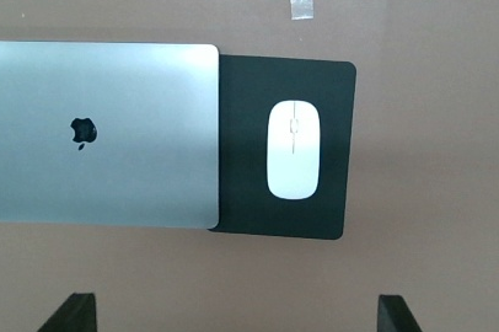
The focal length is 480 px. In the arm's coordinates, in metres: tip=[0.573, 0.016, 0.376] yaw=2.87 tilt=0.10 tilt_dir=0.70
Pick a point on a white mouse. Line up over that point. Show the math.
White mouse: pixel (293, 127)
Spot straight below the gripper: (277, 124)
Offset right in the picture ≈ 0.017 m
Offset up in the picture ≈ -0.002 m
Picture right, in the arm's axes = (cos(yaw), sin(yaw)) = (cos(2.87), sin(2.87)) = (-0.963, 0.268)
Picture up, in the arm's axes = (-sin(yaw), cos(yaw)) = (-0.268, -0.963)
Move = offset right * picture right + offset up * picture up = 0.017 * (-0.963, 0.268) + (-0.002) * (-0.268, -0.963) = (-0.016, 0.006) m
Goal = tip + move = (0.573, 0.016) + (-0.016, 0.006) = (0.557, 0.022) m
Distance to move = sqrt((-0.016)^2 + 0.006^2) = 0.017 m
Lined up already (within 0.02 m)? 0.017 < 0.02, so yes
